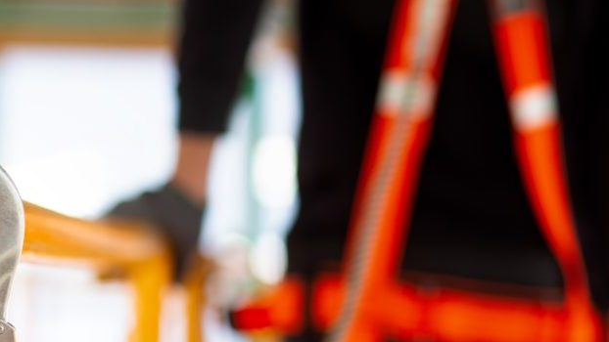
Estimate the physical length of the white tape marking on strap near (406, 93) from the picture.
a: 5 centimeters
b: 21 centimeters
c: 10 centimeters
a: 5 centimeters
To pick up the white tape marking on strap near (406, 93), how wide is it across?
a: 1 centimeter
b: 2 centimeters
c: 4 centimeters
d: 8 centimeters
c: 4 centimeters
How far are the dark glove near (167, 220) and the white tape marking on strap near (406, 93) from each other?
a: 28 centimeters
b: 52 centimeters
a: 28 centimeters
